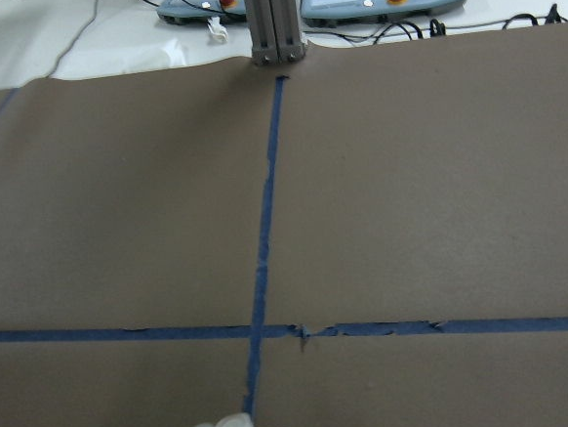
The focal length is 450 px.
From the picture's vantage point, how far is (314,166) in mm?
418

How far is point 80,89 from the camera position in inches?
21.01

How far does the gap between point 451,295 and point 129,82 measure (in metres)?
0.421

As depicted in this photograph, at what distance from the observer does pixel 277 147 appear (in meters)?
0.438

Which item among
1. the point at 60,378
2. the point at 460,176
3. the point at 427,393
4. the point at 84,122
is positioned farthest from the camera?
the point at 84,122

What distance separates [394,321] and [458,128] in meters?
0.204

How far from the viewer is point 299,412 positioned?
0.296m

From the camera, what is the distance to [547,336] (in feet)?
1.003

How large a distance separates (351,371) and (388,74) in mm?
314

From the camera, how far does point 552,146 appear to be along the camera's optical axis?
39.9 centimetres

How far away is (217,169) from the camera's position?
43.0 cm

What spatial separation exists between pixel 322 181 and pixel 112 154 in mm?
220

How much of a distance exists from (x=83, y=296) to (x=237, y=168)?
17.4 centimetres

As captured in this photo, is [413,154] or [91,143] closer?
[413,154]

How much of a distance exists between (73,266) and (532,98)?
1.474 feet

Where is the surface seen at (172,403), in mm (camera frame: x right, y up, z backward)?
(-77, -130, -309)

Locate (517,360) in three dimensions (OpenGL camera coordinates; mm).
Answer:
(154, -96, -300)

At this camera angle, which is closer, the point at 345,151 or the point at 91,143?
the point at 345,151

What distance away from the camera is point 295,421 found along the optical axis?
29.3cm

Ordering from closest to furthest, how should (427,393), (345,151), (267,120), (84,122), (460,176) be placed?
(427,393) → (460,176) → (345,151) → (267,120) → (84,122)

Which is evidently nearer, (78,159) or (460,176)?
(460,176)

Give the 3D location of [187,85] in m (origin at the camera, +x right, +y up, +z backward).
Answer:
(-0.110, 0.146, -0.512)

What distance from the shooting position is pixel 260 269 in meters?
0.361
